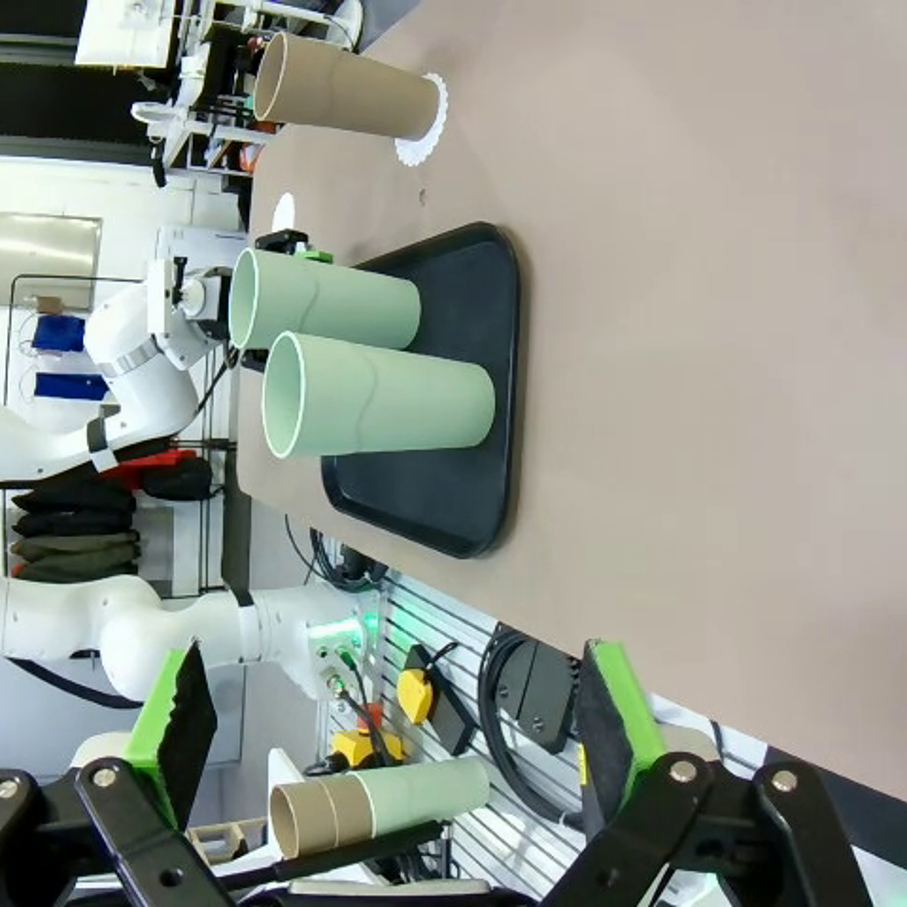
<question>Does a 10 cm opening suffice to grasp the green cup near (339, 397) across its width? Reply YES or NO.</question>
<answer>YES</answer>
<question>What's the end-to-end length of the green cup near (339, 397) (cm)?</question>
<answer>about 17.2 cm</answer>
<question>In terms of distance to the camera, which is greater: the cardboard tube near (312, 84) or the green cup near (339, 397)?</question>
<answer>the cardboard tube</answer>
